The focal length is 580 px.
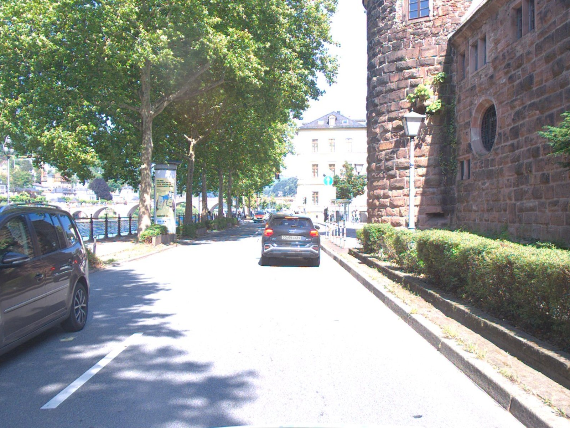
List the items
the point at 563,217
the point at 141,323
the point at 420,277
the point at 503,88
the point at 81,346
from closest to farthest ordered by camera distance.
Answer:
the point at 81,346, the point at 141,323, the point at 420,277, the point at 563,217, the point at 503,88

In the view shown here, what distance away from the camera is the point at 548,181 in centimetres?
1685

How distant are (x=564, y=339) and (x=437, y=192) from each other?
20.6 meters

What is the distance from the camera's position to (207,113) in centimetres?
4209

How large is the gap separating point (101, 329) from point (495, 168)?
55.6ft

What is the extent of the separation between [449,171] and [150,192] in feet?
46.8

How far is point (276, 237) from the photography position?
16.6m

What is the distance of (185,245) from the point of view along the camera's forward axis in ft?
96.4

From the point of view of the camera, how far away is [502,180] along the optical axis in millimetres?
20400

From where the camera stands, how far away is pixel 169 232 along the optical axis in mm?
32364

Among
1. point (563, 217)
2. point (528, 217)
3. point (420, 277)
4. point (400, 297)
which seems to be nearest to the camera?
point (400, 297)

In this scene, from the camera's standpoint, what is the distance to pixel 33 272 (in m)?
6.23

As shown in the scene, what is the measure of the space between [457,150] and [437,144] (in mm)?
888

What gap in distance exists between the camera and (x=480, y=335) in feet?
21.9

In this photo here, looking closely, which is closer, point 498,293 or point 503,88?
point 498,293

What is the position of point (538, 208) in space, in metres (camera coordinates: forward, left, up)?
(17.65, -7.83, 0.15)

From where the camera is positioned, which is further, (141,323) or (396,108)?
(396,108)

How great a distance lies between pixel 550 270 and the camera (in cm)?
551

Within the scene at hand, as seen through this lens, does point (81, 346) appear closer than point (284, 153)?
Yes

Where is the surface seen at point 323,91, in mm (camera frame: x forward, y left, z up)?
(31047, -2078, 6297)

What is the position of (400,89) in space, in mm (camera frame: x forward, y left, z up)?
(26552, -5348, 5506)

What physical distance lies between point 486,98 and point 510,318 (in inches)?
671

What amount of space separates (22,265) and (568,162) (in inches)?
464
